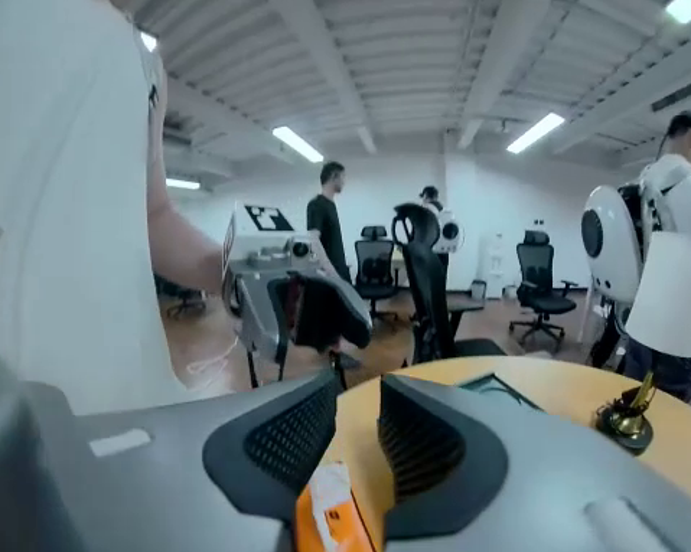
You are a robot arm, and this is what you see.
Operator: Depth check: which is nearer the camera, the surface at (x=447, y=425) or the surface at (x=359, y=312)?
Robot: Comparing the surface at (x=447, y=425) with the surface at (x=359, y=312), the nearer to the camera is the surface at (x=447, y=425).
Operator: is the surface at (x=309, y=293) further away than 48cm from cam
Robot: nope
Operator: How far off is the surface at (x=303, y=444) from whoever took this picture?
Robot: The distance between the camera and the surface at (x=303, y=444) comes out to 7.3cm.
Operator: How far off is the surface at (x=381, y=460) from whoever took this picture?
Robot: The range from the camera to the surface at (x=381, y=460) is 30.6cm.
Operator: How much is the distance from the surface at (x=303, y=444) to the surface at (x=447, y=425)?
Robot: Taking depth into account, the surface at (x=303, y=444) and the surface at (x=447, y=425) are 5.5cm apart.
